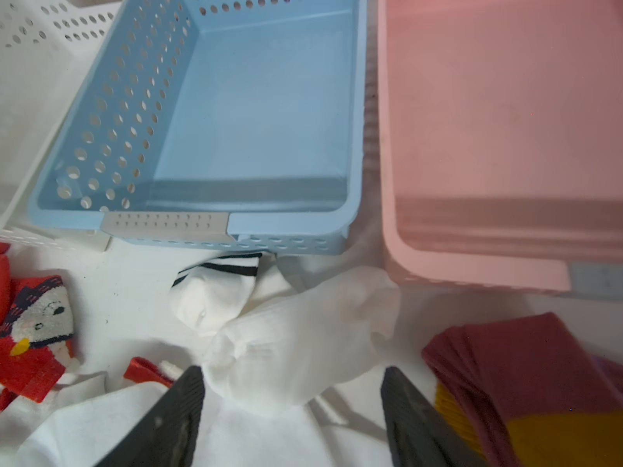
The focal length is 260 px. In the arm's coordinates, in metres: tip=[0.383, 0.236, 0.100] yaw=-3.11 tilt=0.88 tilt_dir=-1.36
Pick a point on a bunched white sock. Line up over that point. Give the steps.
Bunched white sock: at (296, 336)
Where the gripper would land: (310, 371)
Gap right in the image ≈ -0.008 m
Gap up in the image ≈ 0.017 m
Image right, in the arm's axes = (cos(yaw), sin(yaw)) = (cos(-3.11), sin(-3.11)) = (-1.000, -0.032)
Image up, in the arm's axes = (-sin(yaw), cos(yaw)) = (0.032, -1.000)
Move = gap right · image right + gap up · image up = -0.008 · (-1.000, -0.032) + 0.017 · (0.032, -1.000) = (0.009, -0.017) m
Goal = tip + move = (0.383, 0.236) + (0.009, -0.017) = (0.392, 0.219) m
Distance to move = √(0.009² + (-0.017)²) = 0.019 m
Already lined up (within 0.02 m)? 0.019 < 0.02, so yes
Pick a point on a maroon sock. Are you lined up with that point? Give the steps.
Maroon sock: at (542, 364)
Where the gripper would land: (310, 371)
Gap right in the image ≈ 0.108 m
Gap up in the image ≈ 0.005 m
Image right, in the arm's axes = (cos(yaw), sin(yaw)) = (cos(-3.11), sin(-3.11)) = (-1.000, -0.032)
Image up, in the arm's axes = (-sin(yaw), cos(yaw)) = (0.032, -1.000)
Move = gap right · image right + gap up · image up = 0.108 · (-1.000, -0.032) + 0.005 · (0.032, -1.000) = (-0.108, -0.008) m
Goal = tip + move = (0.383, 0.236) + (-0.108, -0.008) = (0.275, 0.228) m
Distance to move = √((-0.108)² + (-0.008)²) = 0.108 m
Lined up (within 0.02 m)? 0.108 ≥ 0.02, so no
